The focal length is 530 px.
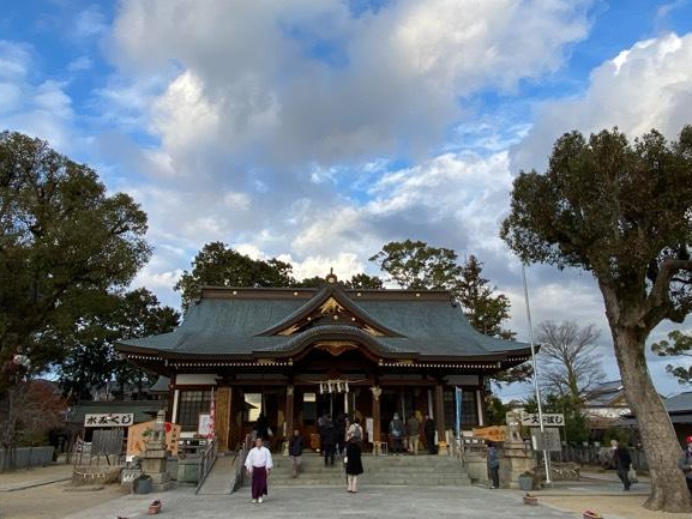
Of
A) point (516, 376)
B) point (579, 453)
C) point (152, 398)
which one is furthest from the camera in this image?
point (152, 398)

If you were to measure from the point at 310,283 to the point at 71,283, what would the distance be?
113 feet

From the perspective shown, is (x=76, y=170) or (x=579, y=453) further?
(x=579, y=453)

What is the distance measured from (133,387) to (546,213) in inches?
2361

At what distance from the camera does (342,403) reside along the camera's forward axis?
76.5 ft

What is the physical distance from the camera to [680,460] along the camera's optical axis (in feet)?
34.7

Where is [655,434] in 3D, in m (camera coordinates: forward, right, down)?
(12.80, 7.45, 4.22)

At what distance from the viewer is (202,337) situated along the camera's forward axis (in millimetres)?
24911

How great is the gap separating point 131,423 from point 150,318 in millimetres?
35892

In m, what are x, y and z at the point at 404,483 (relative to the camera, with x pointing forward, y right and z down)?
(17.14, 1.89, 7.19)

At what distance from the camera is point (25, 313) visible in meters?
13.1

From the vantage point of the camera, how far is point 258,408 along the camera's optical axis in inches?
915

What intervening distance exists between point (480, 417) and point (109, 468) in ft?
49.8

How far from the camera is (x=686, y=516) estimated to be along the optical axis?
1147 centimetres

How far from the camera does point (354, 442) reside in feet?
45.9

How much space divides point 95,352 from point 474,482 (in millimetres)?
49366

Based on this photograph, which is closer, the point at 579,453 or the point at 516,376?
the point at 579,453

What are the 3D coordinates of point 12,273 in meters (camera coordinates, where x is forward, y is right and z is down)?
(12.56, -7.84, 0.34)

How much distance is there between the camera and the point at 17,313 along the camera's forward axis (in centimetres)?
1314

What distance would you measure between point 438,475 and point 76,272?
12.7m

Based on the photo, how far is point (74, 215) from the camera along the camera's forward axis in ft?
44.6

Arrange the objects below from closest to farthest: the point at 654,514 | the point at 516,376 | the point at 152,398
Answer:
the point at 654,514
the point at 516,376
the point at 152,398
